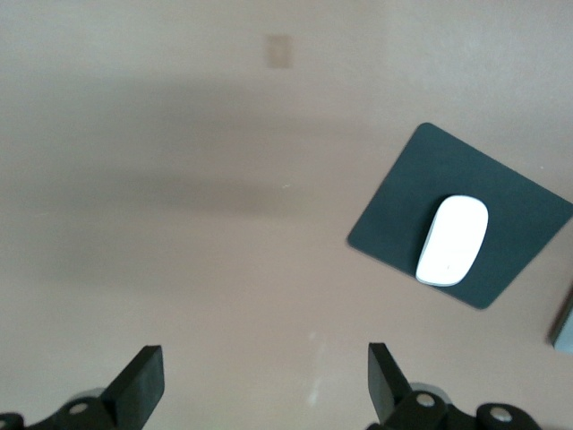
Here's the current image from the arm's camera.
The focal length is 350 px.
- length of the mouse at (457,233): 112 millimetres.
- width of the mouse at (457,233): 59 millimetres.
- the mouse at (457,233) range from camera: 376 millimetres.
